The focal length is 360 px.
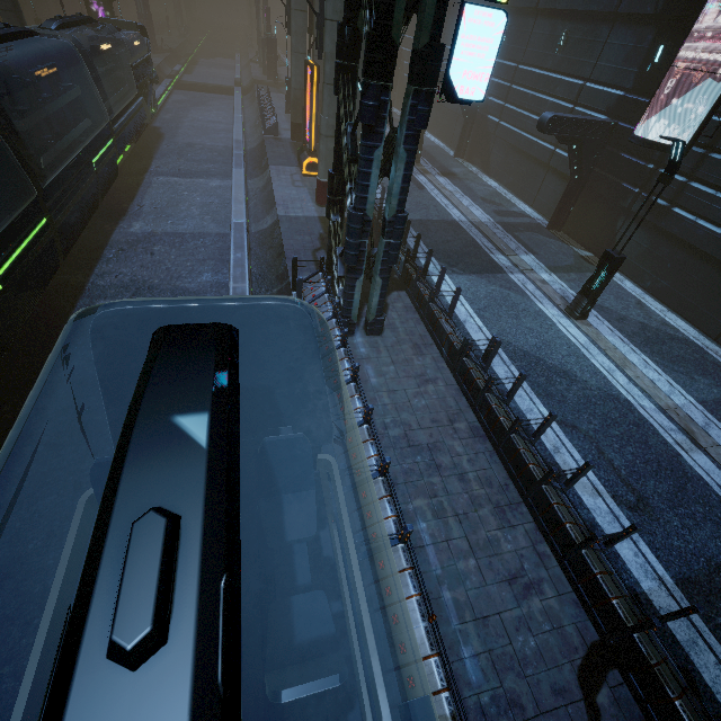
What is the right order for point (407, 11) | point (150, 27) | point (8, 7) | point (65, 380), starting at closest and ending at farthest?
1. point (407, 11)
2. point (65, 380)
3. point (8, 7)
4. point (150, 27)

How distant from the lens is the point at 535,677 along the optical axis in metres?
5.50

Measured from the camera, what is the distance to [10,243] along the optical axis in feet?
29.3

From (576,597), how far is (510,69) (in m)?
27.2

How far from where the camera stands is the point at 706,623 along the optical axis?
6352 mm

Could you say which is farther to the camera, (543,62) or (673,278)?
(543,62)

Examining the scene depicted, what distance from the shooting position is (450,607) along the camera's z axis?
6.02 m

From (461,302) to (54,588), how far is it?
1233cm

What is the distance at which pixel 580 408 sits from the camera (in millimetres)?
9789

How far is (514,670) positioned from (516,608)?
86cm

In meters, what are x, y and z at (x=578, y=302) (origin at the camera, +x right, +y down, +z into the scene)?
(7.70, -2.05, 12.73)

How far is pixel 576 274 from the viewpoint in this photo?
616 inches

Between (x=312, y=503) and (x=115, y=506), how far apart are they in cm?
196

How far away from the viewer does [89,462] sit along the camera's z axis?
809cm

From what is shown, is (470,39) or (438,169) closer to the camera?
(470,39)

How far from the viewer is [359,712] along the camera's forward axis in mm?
3922

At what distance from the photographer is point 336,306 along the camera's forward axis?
970cm

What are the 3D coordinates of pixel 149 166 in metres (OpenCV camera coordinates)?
(-12.37, -11.38, 21.11)

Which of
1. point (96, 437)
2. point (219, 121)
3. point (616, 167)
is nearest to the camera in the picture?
point (96, 437)

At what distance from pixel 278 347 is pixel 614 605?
6594mm

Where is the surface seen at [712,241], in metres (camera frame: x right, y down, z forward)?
(12.50, -4.22, 12.80)

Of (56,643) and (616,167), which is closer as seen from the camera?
(56,643)

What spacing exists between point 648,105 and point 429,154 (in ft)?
49.9
